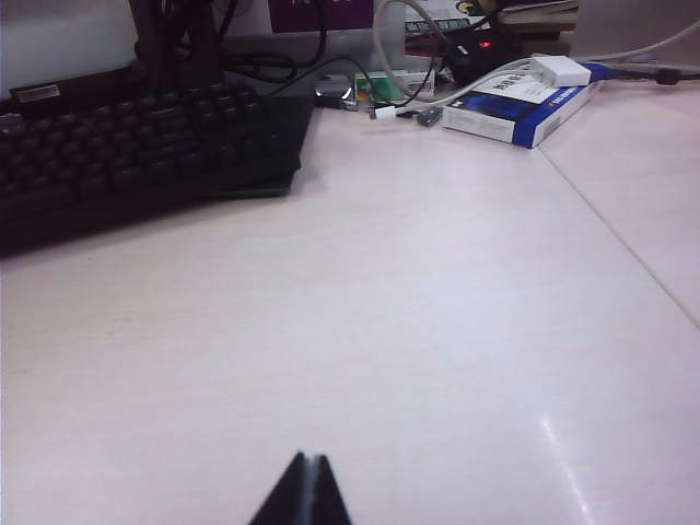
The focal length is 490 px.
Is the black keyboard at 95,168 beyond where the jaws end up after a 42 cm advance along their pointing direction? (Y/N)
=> N
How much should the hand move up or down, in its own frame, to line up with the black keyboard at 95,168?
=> down 3.9 cm
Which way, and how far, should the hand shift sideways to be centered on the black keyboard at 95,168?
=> left 19.0 cm
